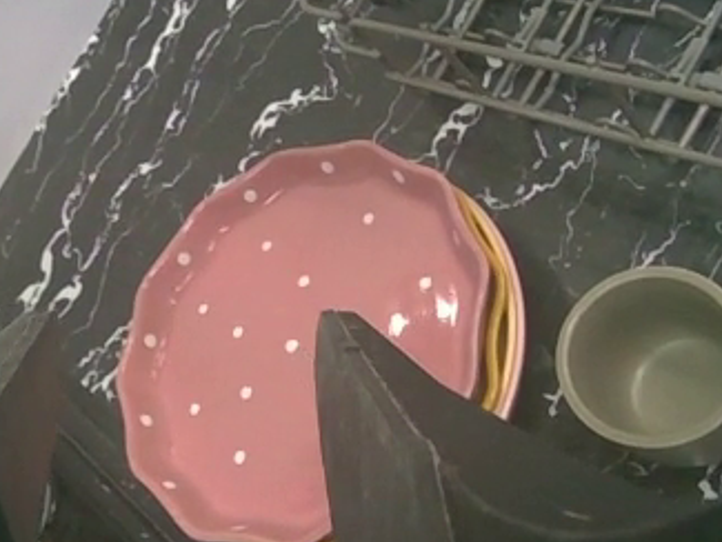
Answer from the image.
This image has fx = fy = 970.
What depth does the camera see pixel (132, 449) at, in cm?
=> The camera is 45.6 cm from pixel (132, 449).
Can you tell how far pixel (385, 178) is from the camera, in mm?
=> Close to 463 mm.
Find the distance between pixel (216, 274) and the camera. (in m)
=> Depth: 0.496 m.
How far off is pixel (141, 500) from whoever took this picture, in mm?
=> It's roughly 542 mm from the lens.
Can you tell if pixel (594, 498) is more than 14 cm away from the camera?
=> no
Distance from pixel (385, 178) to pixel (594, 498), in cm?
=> Looks like 38.8 cm.
